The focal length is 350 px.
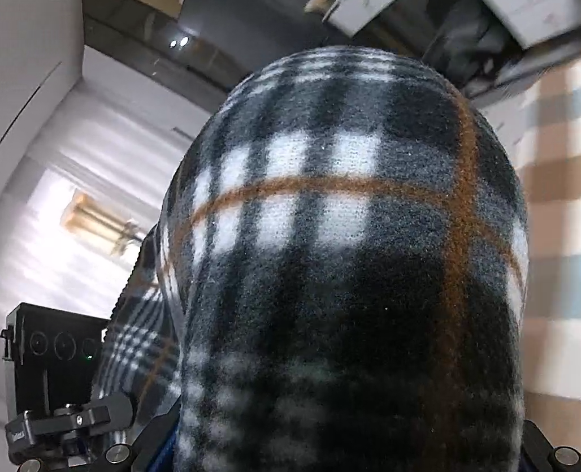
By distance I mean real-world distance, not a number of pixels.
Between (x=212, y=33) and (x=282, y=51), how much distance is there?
0.404 meters

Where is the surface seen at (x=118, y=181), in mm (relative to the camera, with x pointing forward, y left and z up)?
(2634, 1443, 491)

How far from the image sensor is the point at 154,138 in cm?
281.8

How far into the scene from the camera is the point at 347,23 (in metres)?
1.274

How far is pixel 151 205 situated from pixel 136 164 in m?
0.391

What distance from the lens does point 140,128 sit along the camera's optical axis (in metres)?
2.777

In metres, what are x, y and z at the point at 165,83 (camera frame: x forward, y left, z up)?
(2.223, 0.922, 1.110)

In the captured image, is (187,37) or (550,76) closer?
(550,76)

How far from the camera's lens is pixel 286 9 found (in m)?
1.334

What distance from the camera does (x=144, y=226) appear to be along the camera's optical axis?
8.871ft

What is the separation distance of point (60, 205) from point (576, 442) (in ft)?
10.323

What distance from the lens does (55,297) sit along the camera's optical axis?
2.247m

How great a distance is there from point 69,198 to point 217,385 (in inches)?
120.62

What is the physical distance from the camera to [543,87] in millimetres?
338

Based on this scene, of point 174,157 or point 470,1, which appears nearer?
point 470,1

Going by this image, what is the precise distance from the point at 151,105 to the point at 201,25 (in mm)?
1178

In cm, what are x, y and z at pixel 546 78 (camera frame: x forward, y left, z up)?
(34.0, -32.9, 23.1)

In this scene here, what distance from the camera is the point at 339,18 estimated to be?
1.265 meters

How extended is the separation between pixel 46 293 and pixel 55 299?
0.306 feet

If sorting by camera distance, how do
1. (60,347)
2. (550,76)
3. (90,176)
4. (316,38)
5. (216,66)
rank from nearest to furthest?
(60,347) → (550,76) → (316,38) → (216,66) → (90,176)

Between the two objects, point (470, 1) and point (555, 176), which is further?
point (470, 1)

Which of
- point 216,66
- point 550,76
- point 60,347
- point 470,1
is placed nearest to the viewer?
point 60,347

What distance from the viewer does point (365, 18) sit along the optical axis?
121.3cm
